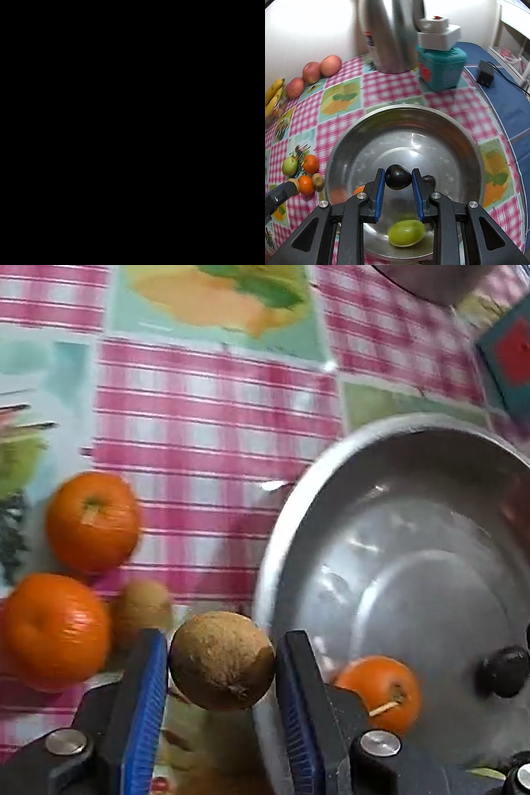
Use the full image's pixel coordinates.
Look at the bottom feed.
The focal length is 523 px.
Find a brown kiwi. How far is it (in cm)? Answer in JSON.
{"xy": [223, 660], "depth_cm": 11.5}
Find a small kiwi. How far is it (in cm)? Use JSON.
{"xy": [140, 611], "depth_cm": 17.7}
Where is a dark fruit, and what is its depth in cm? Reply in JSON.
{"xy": [503, 668], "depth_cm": 22.4}
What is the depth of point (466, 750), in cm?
22.2
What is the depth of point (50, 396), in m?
0.218
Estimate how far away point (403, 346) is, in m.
0.302
